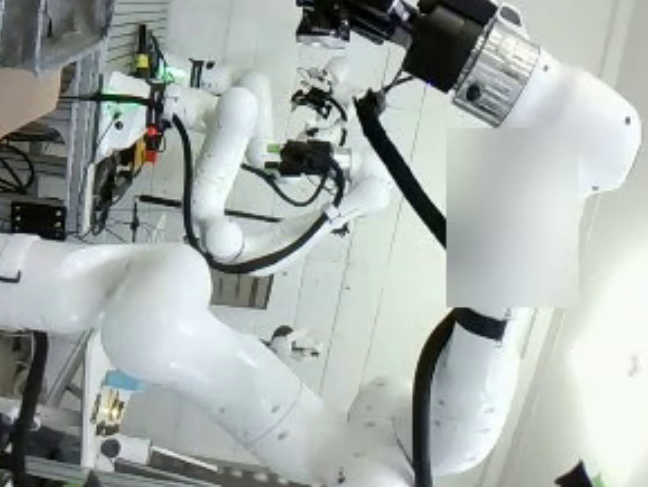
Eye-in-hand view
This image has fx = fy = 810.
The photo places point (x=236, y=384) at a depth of 2.8 ft.
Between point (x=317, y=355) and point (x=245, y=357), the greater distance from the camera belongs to point (x=317, y=355).
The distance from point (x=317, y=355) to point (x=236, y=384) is 10.2 ft.
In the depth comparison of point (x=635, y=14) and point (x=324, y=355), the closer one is point (x=635, y=14).
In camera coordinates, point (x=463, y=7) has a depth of 2.3 ft.
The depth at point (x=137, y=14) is 7.9 ft.
